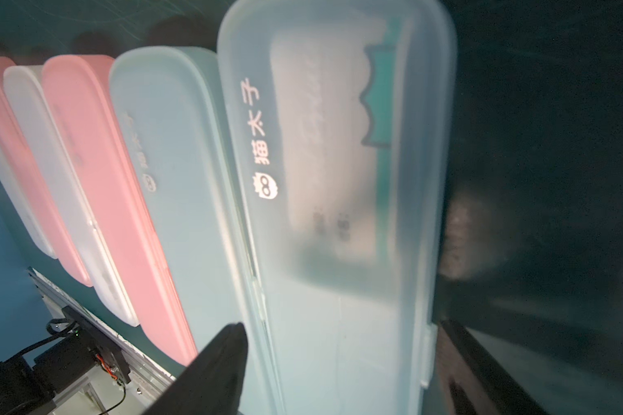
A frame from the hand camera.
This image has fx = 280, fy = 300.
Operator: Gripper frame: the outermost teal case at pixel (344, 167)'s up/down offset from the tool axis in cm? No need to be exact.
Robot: 6 up
